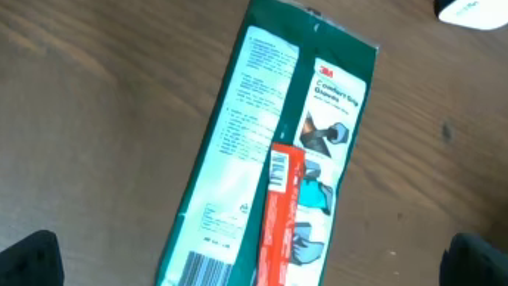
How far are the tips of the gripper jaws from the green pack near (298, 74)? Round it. 34 cm
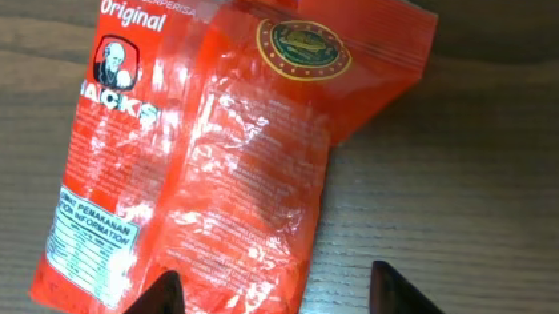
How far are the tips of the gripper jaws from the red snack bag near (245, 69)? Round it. 6 cm
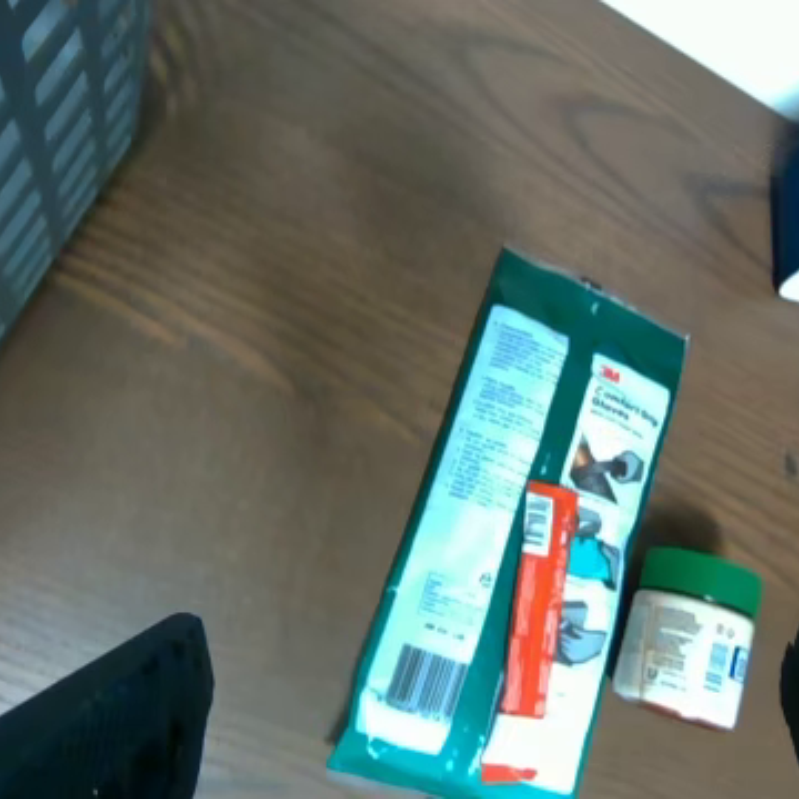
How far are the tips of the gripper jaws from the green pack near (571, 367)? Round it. 35 cm
